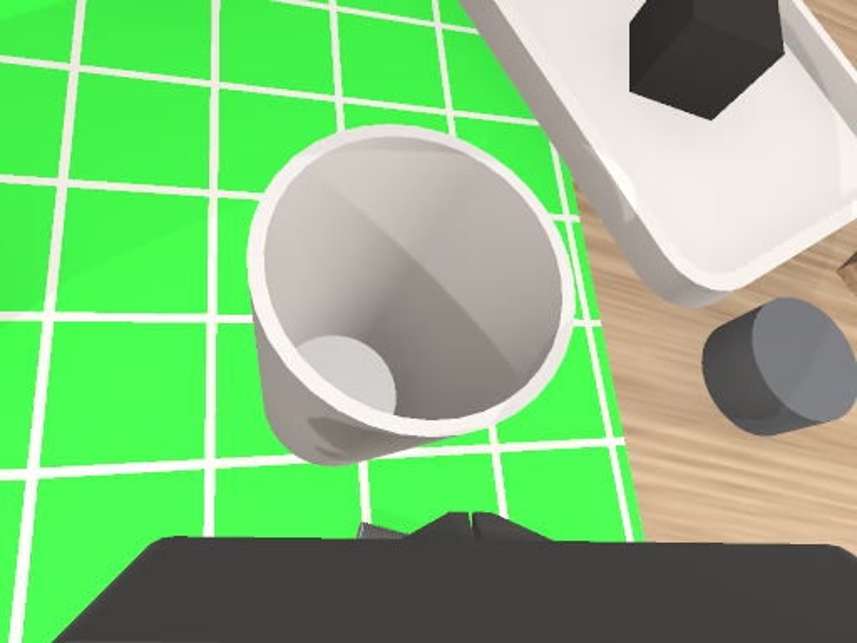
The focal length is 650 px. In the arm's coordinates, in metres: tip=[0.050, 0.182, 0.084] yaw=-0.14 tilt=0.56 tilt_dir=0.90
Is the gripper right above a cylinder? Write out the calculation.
Cylinder: pixel (780, 369)
Going straight down, the gripper lands at: (411, 534)
Error right in the image: about 0.135 m
Error up in the image: about 0.061 m
Image right, in the arm's axes = (cos(yaw), sin(yaw)) = (cos(-0.14), sin(-0.14)) = (0.990, -0.140)
Image up, in the arm's axes = (-sin(yaw), cos(yaw)) = (0.140, 0.990)
Move = error right * image right + error up * image up = 0.135 * (0.990, -0.140) + 0.061 * (0.140, 0.990) = (0.142, 0.041) m
Target = tip + move = (0.050, 0.182) + (0.142, 0.041) = (0.192, 0.223) m
Length of the move = sqrt(0.142^2 + 0.041^2) = 0.148 m
Lined up (within 0.02 m)? 0.148 >= 0.02, so no
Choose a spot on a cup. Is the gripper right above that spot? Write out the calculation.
Cup: pixel (402, 293)
Going straight down, the gripper lands at: (411, 534)
Error right in the image: about -0.016 m
Error up in the image: about 0.064 m
Image right, in the arm's axes = (cos(yaw), sin(yaw)) = (cos(-0.14), sin(-0.14)) = (0.990, -0.140)
Image up, in the arm's axes = (-sin(yaw), cos(yaw)) = (0.140, 0.990)
Move = error right * image right + error up * image up = -0.016 * (0.990, -0.140) + 0.064 * (0.140, 0.990) = (-0.007, 0.066) m
Target = tip + move = (0.050, 0.182) + (-0.007, 0.066) = (0.043, 0.248) m
Length of the move = sqrt((-0.007)^2 + 0.066^2) = 0.066 m
Lined up (within 0.02 m)? 0.066 >= 0.02, so no
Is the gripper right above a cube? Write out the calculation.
Cube: pixel (702, 51)
Going straight down, the gripper lands at: (411, 534)
Error right in the image: about 0.118 m
Error up in the image: about 0.201 m
Image right, in the arm's axes = (cos(yaw), sin(yaw)) = (cos(-0.14), sin(-0.14)) = (0.990, -0.140)
Image up, in the arm's axes = (-sin(yaw), cos(yaw)) = (0.140, 0.990)
Move = error right * image right + error up * image up = 0.118 * (0.990, -0.140) + 0.201 * (0.140, 0.990) = (0.145, 0.182) m
Target = tip + move = (0.050, 0.182) + (0.145, 0.182) = (0.195, 0.364) m
Length of the move = sqrt(0.145^2 + 0.182^2) = 0.233 m
Lined up (within 0.02 m)? 0.233 >= 0.02, so no
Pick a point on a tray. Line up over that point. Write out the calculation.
Tray: pixel (682, 156)
Going straight down, the gripper lands at: (411, 534)
Error right in the image: about 0.128 m
Error up in the image: about 0.173 m
Image right, in the arm's axes = (cos(yaw), sin(yaw)) = (cos(-0.14), sin(-0.14)) = (0.990, -0.140)
Image up, in the arm's axes = (-sin(yaw), cos(yaw)) = (0.140, 0.990)
Move = error right * image right + error up * image up = 0.128 * (0.990, -0.140) + 0.173 * (0.140, 0.990) = (0.151, 0.153) m
Target = tip + move = (0.050, 0.182) + (0.151, 0.153) = (0.201, 0.335) m
Length of the move = sqrt(0.151^2 + 0.153^2) = 0.215 m
Already lined up (within 0.02 m)? 0.215 >= 0.02, so no
